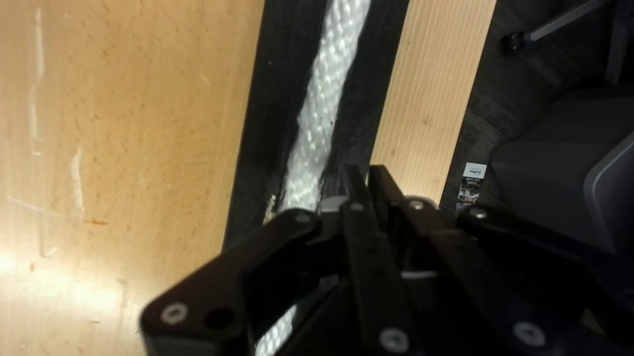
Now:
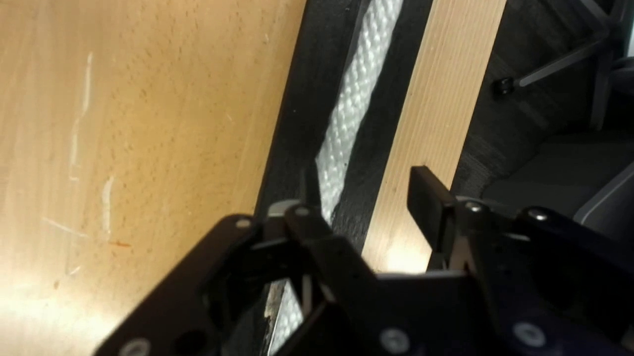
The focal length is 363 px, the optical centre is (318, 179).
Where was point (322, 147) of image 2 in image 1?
[304, 104]
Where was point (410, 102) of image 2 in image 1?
[407, 52]
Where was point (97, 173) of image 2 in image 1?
[62, 146]
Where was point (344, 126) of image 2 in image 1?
[328, 78]
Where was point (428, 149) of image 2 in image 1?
[429, 105]
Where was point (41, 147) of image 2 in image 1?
out of view
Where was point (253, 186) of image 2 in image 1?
[237, 154]
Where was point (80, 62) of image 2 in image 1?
[28, 20]
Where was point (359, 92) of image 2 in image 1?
[345, 38]
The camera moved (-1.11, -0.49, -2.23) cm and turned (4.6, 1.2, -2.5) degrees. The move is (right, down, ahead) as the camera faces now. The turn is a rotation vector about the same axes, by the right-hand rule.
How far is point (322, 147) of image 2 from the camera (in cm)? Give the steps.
Match in image 1: (304, 104)
Lens distortion: small
Corrected for the turn = (304, 104) rotated by (-4.6, -1.2, 2.5) degrees = (299, 133)
Disparity in x = 299 - 322 = -23 px
Pixels from centre = 299 - 318 = -19 px
Depth = (focal length · move right - pixels from centre · move ahead) / disparity = (363 · (-1.11) - (-19) · (-2.23)) / (-23) = (-402.93 - 42.37) / (-23) = -445.3 / (-23) = 19.4 cm
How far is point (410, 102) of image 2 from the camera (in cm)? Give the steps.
Match in image 1: (407, 52)
Lens distortion: small
Corrected for the turn = (407, 52) rotated by (-4.6, -1.2, 2.5) degrees = (402, 88)
Disparity in y = 88 - 102 = -14 px
Pixels from centre = 88 - 179 = -91 px
Depth = (focal length · move down - pixels from centre · move ahead) / disparity = (363 · (-0.49) - (-91) · (-2.23)) / (-14) = (-177.87 - 202.93) / (-14) = -380.8 / (-14) = 27.2 cm
